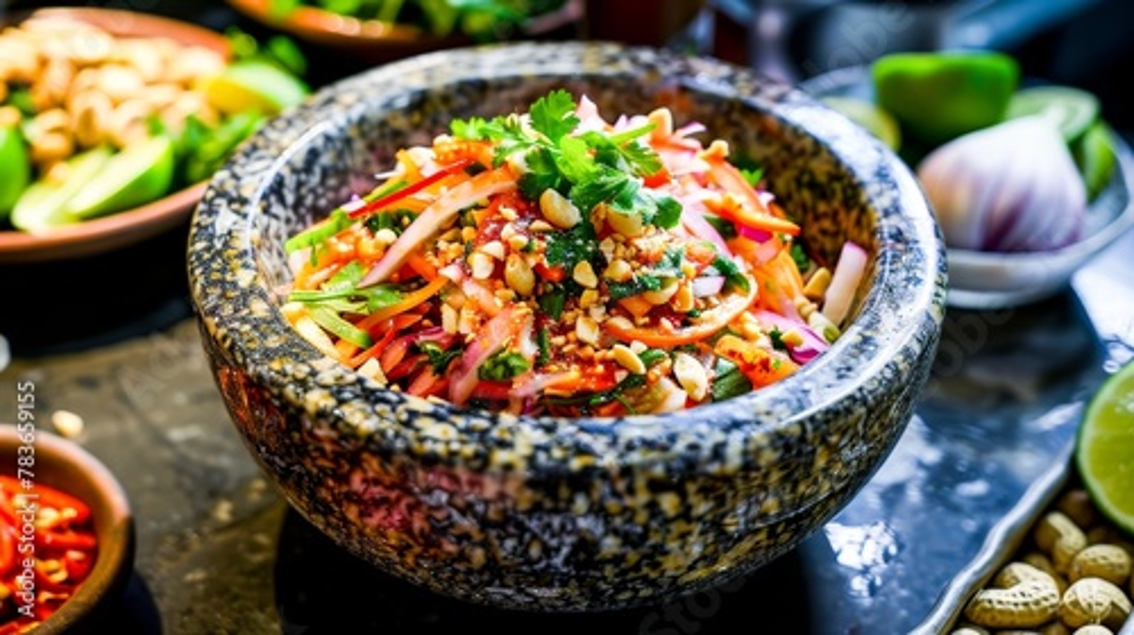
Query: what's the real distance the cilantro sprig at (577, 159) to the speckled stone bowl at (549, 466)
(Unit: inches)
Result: The distance is about 4 inches.
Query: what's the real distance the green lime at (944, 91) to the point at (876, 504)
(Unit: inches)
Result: The distance is about 7 inches.
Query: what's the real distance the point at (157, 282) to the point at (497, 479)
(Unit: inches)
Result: The distance is about 9 inches.
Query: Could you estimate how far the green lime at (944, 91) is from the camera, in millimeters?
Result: 646 millimeters from the camera.
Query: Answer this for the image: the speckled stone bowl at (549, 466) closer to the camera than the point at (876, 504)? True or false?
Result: true
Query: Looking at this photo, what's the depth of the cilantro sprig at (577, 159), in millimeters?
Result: It's 490 millimeters away.
